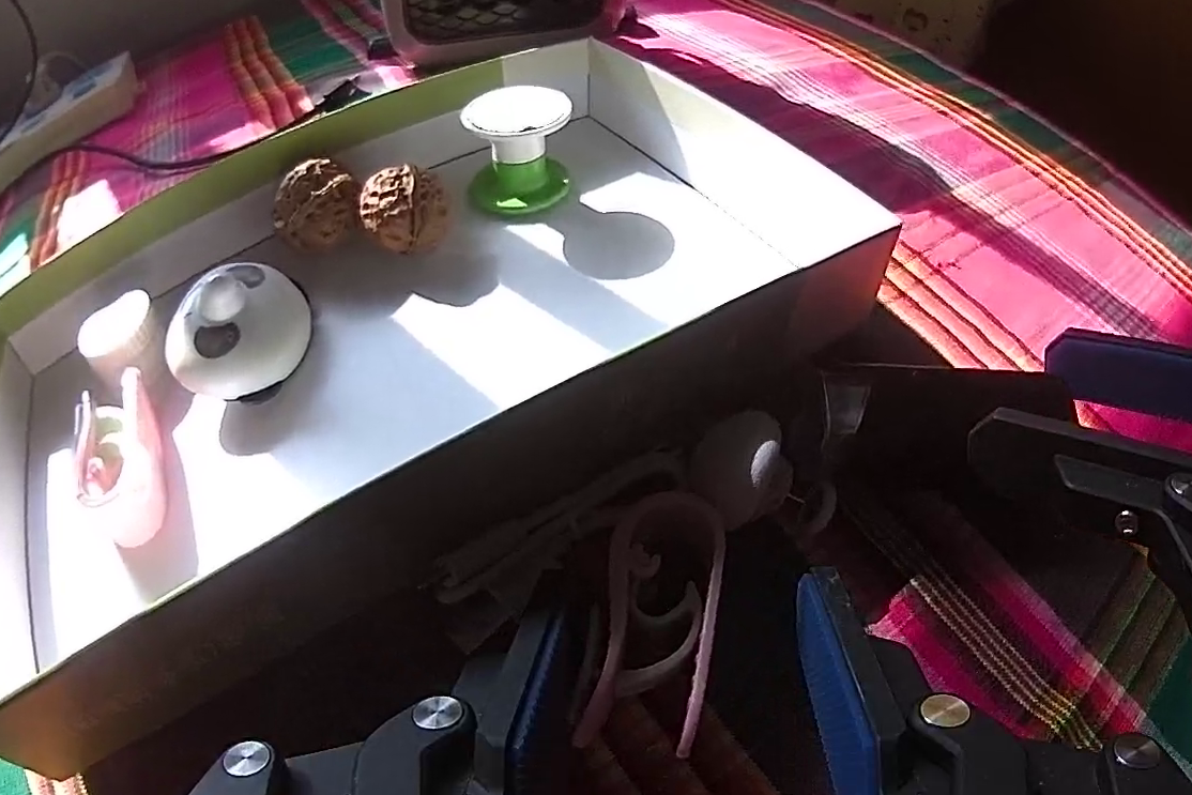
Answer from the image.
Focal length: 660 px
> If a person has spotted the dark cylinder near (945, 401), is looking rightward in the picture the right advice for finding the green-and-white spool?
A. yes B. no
B
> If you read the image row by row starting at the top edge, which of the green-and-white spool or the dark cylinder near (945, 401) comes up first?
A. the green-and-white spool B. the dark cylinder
A
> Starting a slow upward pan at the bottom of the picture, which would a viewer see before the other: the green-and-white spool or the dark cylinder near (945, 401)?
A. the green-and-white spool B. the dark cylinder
B
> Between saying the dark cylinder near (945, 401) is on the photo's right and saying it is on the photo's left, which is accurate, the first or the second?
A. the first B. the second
A
